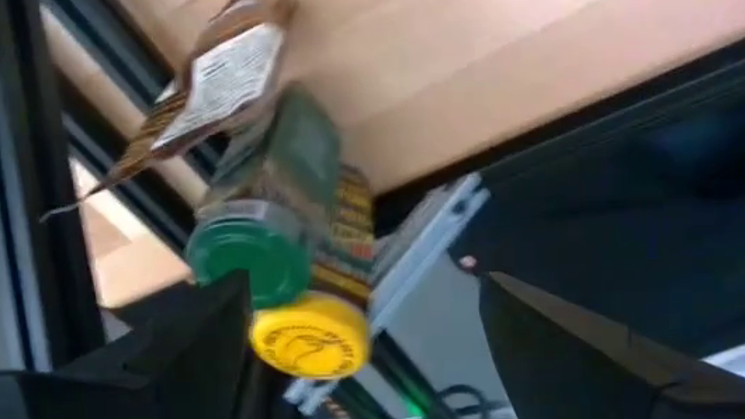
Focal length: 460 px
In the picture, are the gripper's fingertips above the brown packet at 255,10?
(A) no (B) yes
(A)
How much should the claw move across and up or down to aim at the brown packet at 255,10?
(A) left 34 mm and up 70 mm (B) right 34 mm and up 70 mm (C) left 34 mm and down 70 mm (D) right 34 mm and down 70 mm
(A)
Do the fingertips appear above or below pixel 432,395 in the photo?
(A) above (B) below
(A)
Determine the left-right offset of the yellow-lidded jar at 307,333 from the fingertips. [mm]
Left 13 mm
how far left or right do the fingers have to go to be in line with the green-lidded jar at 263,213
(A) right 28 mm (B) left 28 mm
(B)
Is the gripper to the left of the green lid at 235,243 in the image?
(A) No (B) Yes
(A)
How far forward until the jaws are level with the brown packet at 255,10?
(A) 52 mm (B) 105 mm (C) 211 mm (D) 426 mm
(B)
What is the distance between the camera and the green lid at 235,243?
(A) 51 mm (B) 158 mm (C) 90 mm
(B)
